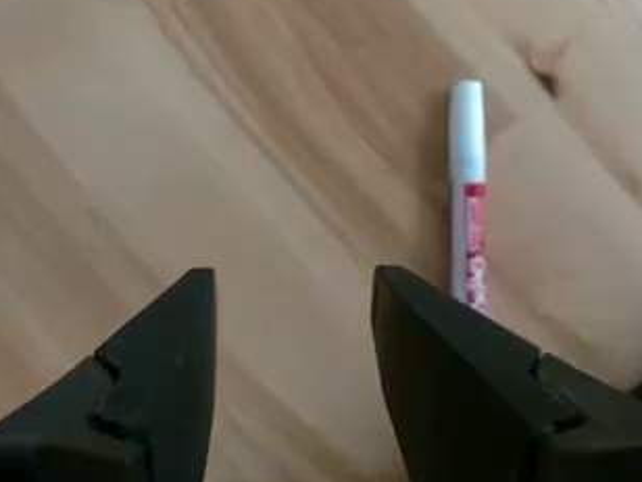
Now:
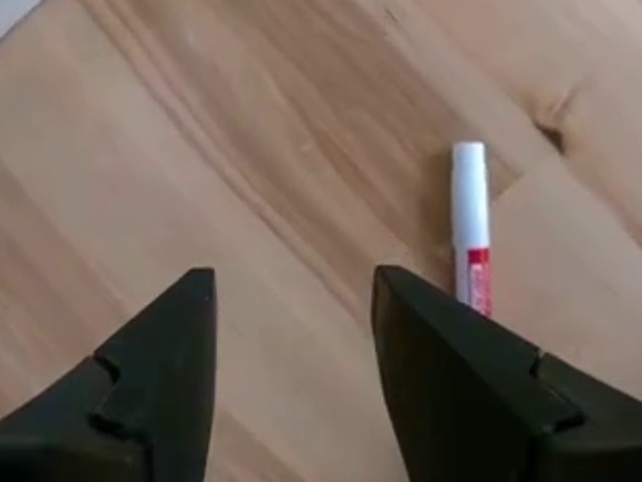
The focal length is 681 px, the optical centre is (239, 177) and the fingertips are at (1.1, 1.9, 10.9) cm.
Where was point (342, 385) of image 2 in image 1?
[338, 325]
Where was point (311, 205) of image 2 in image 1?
[313, 139]
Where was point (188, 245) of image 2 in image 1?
[191, 180]
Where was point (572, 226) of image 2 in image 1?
[561, 166]
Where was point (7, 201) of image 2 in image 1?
[9, 129]
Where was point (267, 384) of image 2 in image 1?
[265, 322]
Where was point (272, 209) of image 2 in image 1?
[274, 142]
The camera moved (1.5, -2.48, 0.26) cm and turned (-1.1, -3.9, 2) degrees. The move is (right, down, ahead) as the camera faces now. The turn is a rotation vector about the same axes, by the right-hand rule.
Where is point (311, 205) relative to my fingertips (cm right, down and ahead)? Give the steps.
Match in image 1: (313, 139)
Lens distortion: small
Without the rotation = (313, 139) rotated by (1.1, 3.9, -2) degrees = (359, 122)
Disparity in y = 122 - 205 = -83 px
Pixels from centre = 122 - 177 = -55 px
Depth = (focal length * move down - pixels from centre * move ahead) / disparity = (681 * (-2.48) - (-55) * 0.26) / (-83) = (-1688.88 - (-14.3)) / (-83) = -1674.58 / (-83) = 20.2 cm
Right of the camera = (x - centre x) * depth / focal length = (311 - 239) * 20.2 / 681 = 2.1 cm
Down from the camera = (y - centre y) * depth / focal length = (205 - 177) * 20.2 / 681 = 0.8 cm
From the fingertips = (right, down, depth) - fingertips = (2.1, 0.8, 20.2) - (1.1, 1.9, 10.9) = (1.0, -1.1, 9.3) cm
Is that point where the fingertips would close? no
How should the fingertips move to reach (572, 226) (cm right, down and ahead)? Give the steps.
Match in image 1: (561, 166)
Lens distortion: small
Without the rotation = (561, 166) rotated by (1.1, 3.9, -2) degrees = (619, 140)
Disparity in y = 140 - 226 = -86 px
Pixels from centre = 140 - 177 = -37 px
Depth = (focal length * move down - pixels from centre * move ahead) / disparity = (681 * (-2.48) - (-37) * 0.26) / (-86) = (-1688.88 - (-9.62)) / (-86) = -1679.26 / (-86) = 19.5 cm
Right of the camera = (x - centre x) * depth / focal length = (572 - 239) * 19.5 / 681 = 9.5 cm
Down from the camera = (y - centre y) * depth / focal length = (226 - 177) * 19.5 / 681 = 1.4 cm
From the fingertips = (right, down, depth) - fingertips = (9.5, 1.4, 19.5) - (1.1, 1.9, 10.9) = (8.4, -0.5, 8.6) cm
Is that point where the fingertips would close? no
